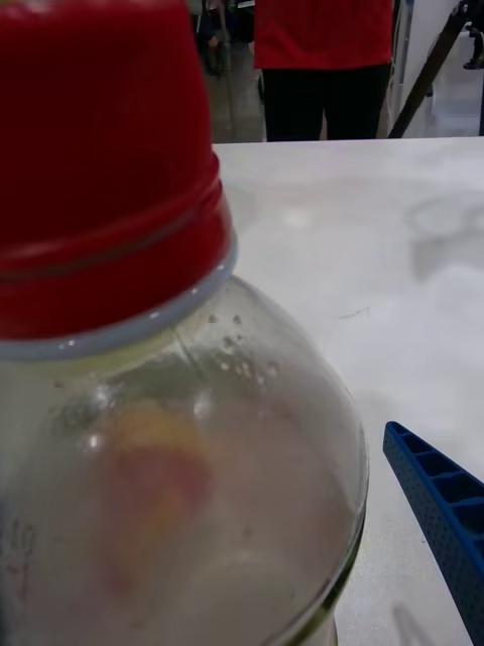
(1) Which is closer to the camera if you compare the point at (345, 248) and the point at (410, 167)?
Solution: The point at (345, 248)
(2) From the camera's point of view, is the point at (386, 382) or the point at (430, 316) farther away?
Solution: The point at (430, 316)
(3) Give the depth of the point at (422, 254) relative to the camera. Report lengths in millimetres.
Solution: 372 millimeters
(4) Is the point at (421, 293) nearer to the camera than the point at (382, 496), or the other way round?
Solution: The point at (382, 496)
